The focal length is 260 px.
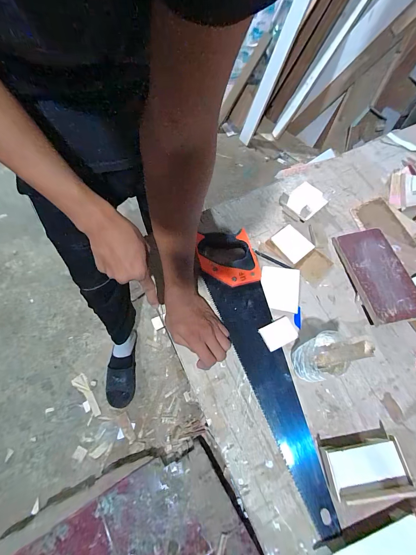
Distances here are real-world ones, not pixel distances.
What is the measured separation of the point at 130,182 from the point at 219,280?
0.859 ft

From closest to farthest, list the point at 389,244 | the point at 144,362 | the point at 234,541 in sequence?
the point at 389,244, the point at 234,541, the point at 144,362

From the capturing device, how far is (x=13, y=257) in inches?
52.40

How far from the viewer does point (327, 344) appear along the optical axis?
410mm

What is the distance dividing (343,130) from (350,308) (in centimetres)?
141.2

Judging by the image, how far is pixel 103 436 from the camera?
39.37 inches

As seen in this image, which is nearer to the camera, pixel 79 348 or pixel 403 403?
pixel 403 403

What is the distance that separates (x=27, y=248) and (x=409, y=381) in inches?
62.45

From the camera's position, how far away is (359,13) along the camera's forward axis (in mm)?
1274

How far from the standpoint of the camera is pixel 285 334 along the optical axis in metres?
0.48

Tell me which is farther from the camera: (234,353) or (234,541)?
(234,541)

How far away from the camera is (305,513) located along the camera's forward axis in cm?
37.5

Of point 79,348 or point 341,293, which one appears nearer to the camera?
point 341,293

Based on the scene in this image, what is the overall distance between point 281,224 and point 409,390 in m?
0.38

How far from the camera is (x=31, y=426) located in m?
1.00

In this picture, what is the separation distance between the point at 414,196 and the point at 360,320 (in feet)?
1.04

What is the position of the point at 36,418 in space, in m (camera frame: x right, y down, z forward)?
(-0.662, 0.542, 1.018)

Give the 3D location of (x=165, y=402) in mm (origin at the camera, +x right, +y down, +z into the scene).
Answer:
(-168, 501, 1056)

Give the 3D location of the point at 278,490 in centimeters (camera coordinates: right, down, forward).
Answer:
(10.4, 31.3, 38.8)

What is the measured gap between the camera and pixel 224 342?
0.45m

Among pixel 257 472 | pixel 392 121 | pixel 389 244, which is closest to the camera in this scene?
pixel 257 472

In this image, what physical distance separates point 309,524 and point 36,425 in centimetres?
103.9

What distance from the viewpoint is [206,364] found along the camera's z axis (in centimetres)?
43.1
